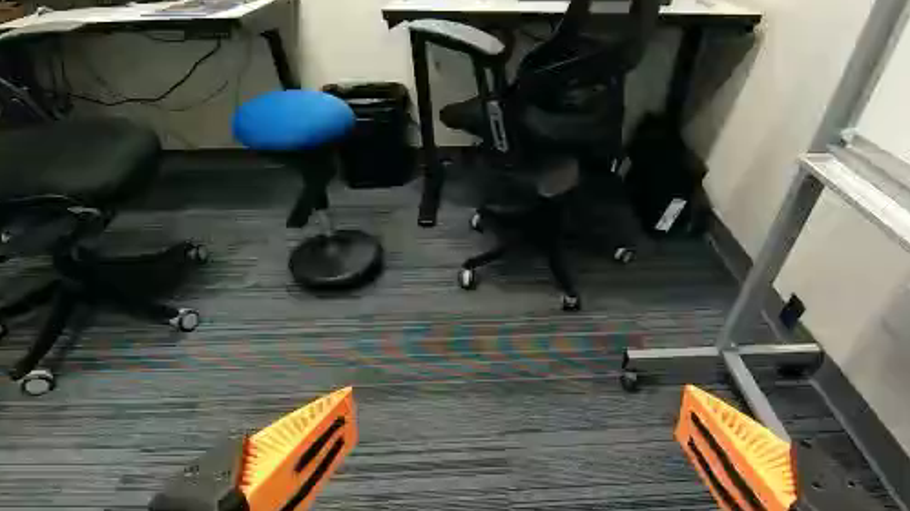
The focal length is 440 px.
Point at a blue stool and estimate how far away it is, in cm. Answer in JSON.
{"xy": [298, 126], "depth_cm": 111.7}
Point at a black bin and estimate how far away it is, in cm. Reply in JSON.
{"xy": [378, 154], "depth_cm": 200.0}
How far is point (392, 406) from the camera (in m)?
1.18
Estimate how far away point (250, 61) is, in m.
1.90
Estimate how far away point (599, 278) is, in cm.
159.5
